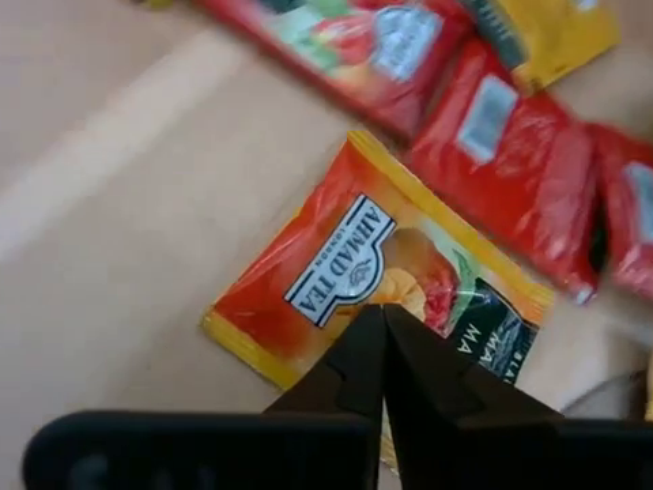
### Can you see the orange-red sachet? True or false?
true

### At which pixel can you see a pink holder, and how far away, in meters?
not in this picture

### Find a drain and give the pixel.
not in frame

